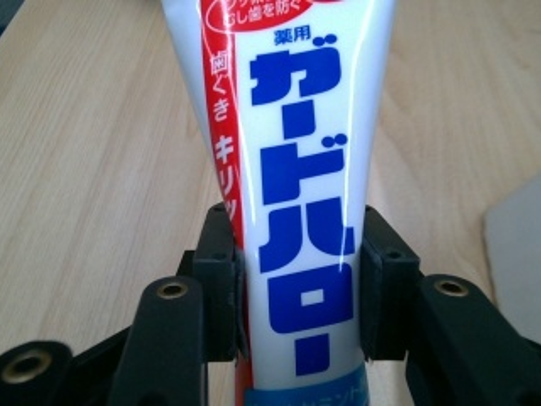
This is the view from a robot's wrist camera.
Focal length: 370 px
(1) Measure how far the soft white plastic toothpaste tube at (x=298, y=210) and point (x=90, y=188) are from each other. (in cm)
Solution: 13.8
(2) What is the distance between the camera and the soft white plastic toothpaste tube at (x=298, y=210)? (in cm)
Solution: 7.9
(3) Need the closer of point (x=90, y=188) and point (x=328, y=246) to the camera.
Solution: point (x=328, y=246)
